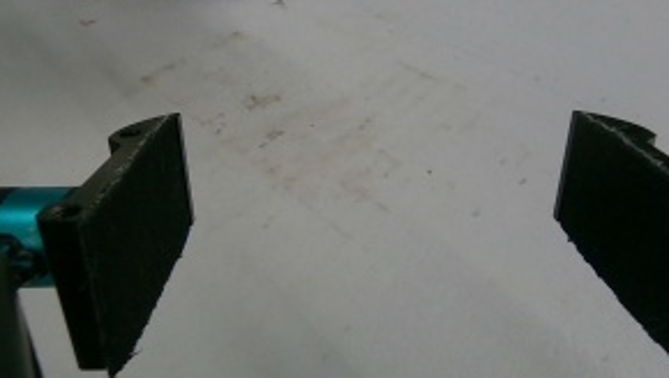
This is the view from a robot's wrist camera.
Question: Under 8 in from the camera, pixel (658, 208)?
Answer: Yep

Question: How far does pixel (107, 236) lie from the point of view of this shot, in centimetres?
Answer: 7.7

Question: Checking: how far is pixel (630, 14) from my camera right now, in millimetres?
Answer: 345

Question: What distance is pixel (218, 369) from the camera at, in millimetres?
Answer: 183

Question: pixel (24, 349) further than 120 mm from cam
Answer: Nope

